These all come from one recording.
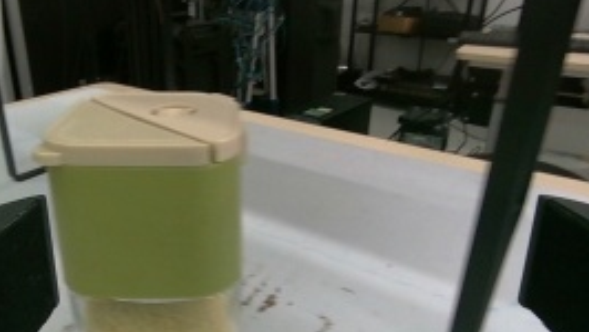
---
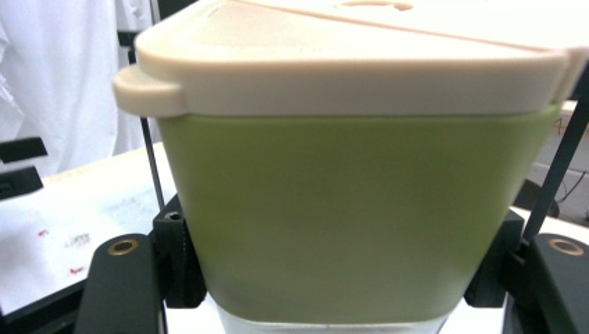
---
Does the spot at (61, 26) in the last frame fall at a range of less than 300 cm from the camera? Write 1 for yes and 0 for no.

1

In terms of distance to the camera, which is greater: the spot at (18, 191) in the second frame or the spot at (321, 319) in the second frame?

My answer is the spot at (18, 191) in the second frame.

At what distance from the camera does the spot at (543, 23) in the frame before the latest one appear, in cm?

Its depth is about 16.6 cm.

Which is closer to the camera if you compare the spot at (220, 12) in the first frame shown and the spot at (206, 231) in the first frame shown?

Closer: the spot at (206, 231) in the first frame shown

